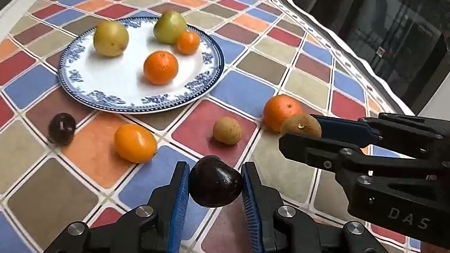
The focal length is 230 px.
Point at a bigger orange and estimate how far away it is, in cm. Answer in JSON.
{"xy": [160, 67], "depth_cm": 23.8}
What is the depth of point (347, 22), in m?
1.32
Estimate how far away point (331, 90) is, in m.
0.33
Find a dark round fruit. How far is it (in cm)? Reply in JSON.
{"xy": [214, 184], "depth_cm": 10.8}
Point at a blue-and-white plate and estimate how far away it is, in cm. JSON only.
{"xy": [114, 84], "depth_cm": 24.3}
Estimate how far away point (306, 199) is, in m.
0.19
